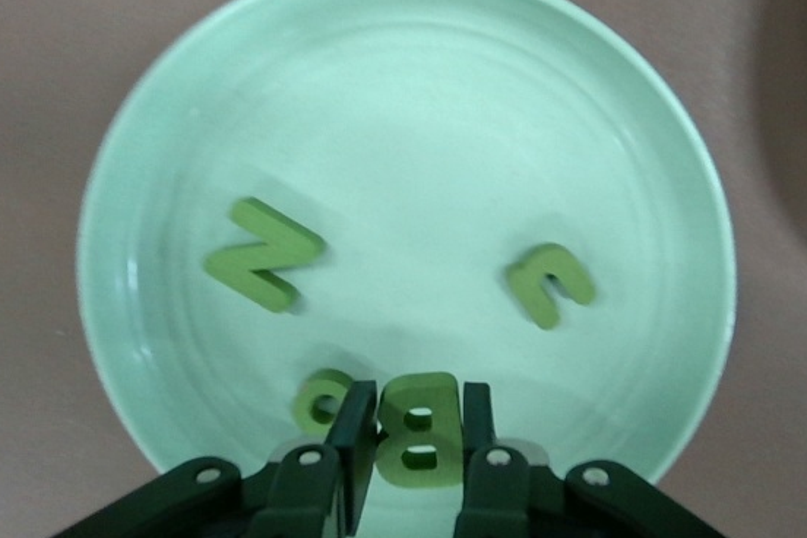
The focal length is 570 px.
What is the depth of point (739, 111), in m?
0.18
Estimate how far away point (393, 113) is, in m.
0.18
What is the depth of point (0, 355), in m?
0.21
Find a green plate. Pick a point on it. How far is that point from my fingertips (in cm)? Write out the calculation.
Where the fingertips would meet: at (417, 436), depth ≈ 16.4 cm
Green plate: at (405, 54), depth ≈ 17.5 cm
Ahead = object depth - fingertip depth = 17.5 - 16.4 = 1.1 cm
Right of the fingertips ≈ -0.4 cm
Down from the fingertips ≈ -11.4 cm
Total distance = sqrt(ahead^2 + right^2 + down^2) = sqrt(1.1^2 + (-0.4)^2 + (-11.4)^2) = 11.5 cm
